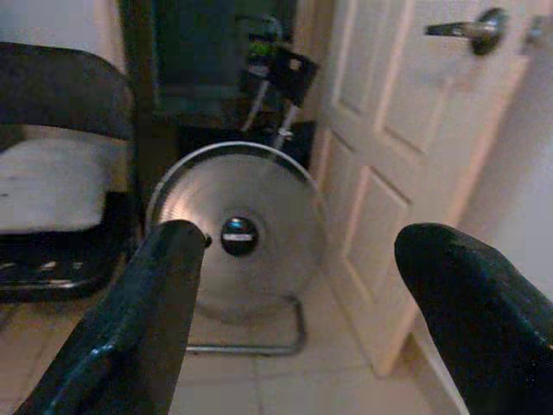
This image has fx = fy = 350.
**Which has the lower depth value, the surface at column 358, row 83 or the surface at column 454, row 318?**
surface at column 454, row 318

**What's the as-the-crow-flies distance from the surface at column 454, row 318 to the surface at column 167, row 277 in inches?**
2.5

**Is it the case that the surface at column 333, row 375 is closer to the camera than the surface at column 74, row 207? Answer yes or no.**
No

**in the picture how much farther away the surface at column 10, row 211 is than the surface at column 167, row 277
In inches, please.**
22.2

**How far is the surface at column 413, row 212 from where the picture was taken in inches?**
28.7

